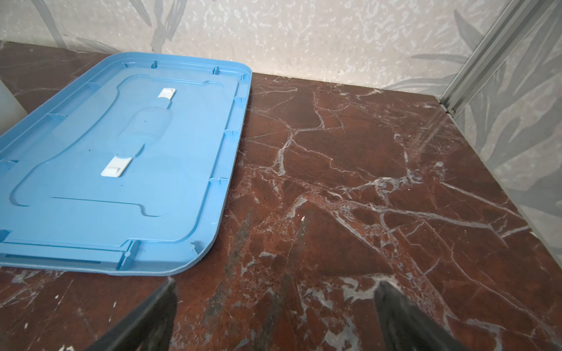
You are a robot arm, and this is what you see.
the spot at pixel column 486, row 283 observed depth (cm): 17
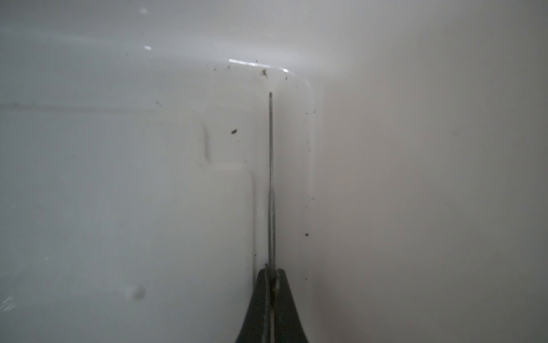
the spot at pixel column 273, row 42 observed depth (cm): 8
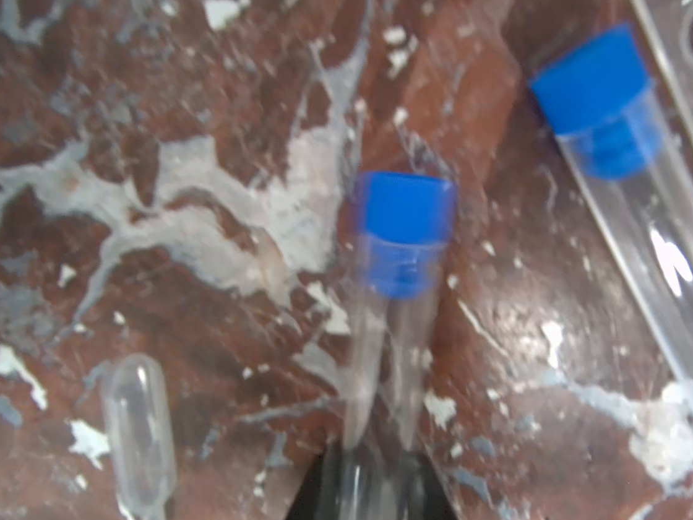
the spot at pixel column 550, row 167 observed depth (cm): 8
